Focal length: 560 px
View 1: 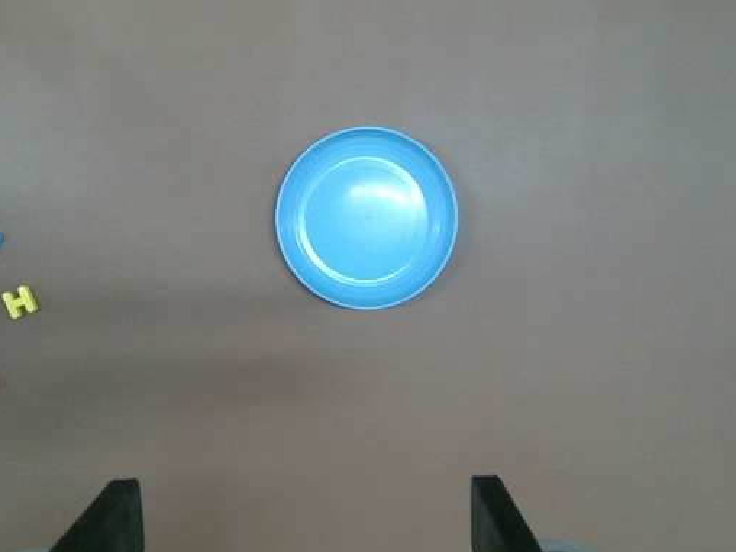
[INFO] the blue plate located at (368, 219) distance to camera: 63.0 centimetres
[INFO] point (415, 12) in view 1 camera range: 61.5 centimetres
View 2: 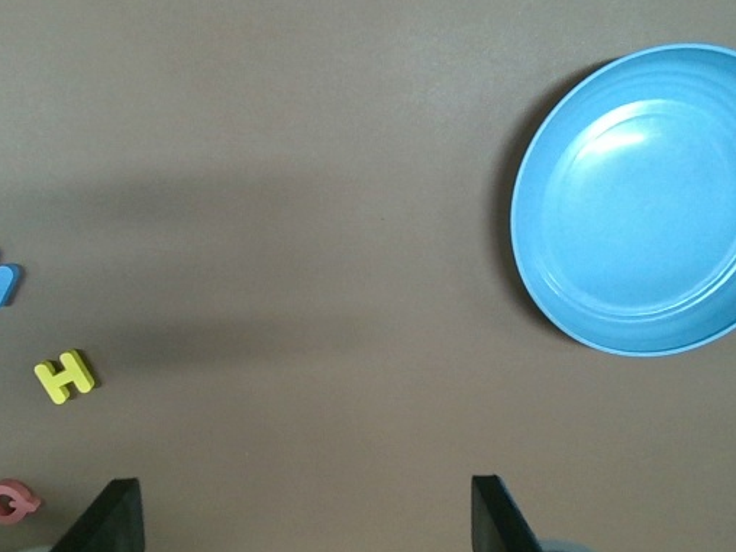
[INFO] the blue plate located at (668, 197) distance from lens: 38.1 centimetres
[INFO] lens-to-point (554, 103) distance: 36.5 centimetres
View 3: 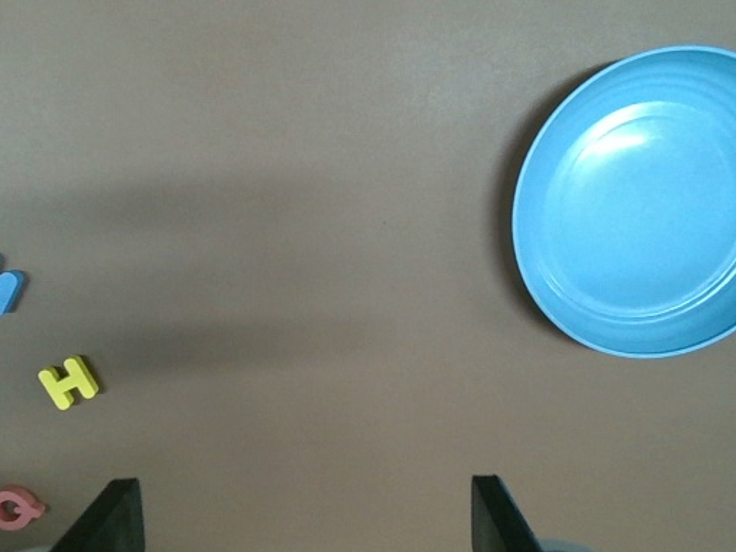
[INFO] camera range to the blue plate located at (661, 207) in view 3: 38.2 centimetres
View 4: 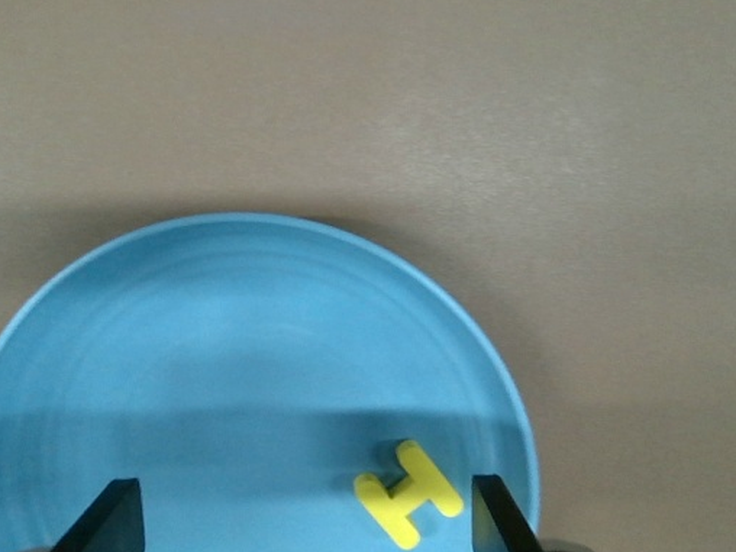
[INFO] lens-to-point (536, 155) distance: 20.2 centimetres
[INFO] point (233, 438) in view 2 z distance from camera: 40.3 centimetres
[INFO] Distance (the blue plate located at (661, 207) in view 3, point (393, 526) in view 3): 30.1 centimetres
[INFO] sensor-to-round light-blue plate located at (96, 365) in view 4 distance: 19.9 centimetres
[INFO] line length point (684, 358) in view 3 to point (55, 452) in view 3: 46.3 centimetres
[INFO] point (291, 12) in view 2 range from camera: 34.1 centimetres
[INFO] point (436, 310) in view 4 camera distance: 18.8 centimetres
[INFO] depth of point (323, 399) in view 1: 65.4 centimetres
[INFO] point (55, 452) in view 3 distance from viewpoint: 39.5 centimetres
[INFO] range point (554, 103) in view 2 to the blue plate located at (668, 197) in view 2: 10.1 centimetres
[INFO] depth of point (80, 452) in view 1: 65.4 centimetres
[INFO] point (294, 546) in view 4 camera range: 21.1 centimetres
